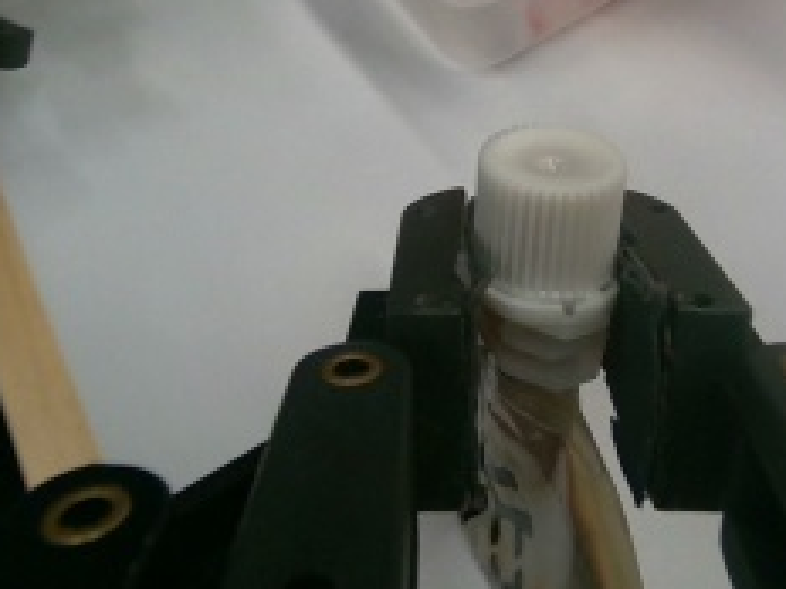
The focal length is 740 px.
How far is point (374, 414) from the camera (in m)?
0.064
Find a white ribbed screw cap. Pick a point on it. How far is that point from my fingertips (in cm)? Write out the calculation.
Where the fingertips would meet: pixel (527, 252), depth ≈ 11.2 cm
White ribbed screw cap: pixel (553, 167), depth ≈ 8.9 cm
Forward = object depth − fingertip depth = 8.9 − 11.2 = -2.3 cm
Right of the fingertips ≈ 0.1 cm
Down from the fingertips ≈ -1.2 cm
Total distance = √(forward² + right² + down²) = √((-2.3)² + 0.1² + (-1.2)²) = 2.6 cm
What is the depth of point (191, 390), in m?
0.271
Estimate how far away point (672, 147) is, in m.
0.303
